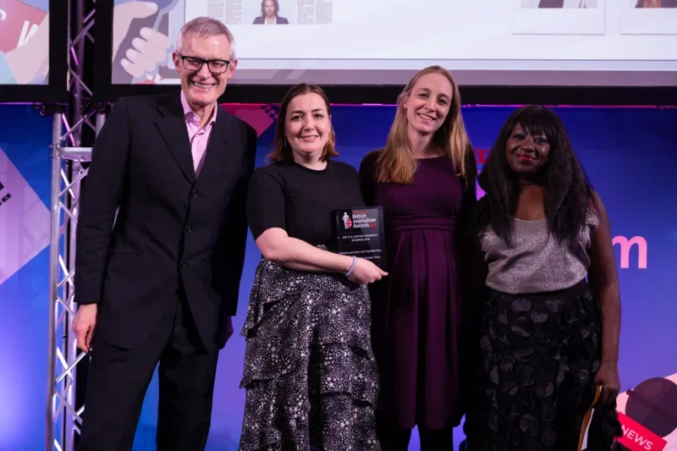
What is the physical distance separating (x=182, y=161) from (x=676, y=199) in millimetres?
2763

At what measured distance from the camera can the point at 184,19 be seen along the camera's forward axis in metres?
3.03

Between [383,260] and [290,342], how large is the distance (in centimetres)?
43

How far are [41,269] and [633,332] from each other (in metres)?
3.44

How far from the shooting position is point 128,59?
119 inches

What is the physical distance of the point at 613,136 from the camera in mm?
3289

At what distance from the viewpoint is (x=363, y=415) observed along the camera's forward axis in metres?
1.92

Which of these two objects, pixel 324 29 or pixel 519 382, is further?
pixel 324 29

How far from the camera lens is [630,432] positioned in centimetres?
324

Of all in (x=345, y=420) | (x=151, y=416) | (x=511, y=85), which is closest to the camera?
(x=345, y=420)

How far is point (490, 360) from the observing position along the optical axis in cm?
198

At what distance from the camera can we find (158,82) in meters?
3.02

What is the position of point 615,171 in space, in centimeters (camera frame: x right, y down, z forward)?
(157, -31, 329)

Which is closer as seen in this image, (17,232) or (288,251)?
(288,251)

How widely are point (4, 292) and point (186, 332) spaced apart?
6.85 ft

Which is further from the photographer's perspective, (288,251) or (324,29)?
(324,29)

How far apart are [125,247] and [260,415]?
0.71 metres

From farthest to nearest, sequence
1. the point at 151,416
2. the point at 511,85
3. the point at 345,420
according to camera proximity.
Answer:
the point at 151,416, the point at 511,85, the point at 345,420

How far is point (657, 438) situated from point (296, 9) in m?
3.02

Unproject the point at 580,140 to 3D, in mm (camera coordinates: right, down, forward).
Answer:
(1368, -479, 3297)

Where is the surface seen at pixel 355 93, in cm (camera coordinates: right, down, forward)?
(9, -67, 296)

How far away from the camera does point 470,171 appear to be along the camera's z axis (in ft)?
7.39

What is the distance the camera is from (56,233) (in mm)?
2920
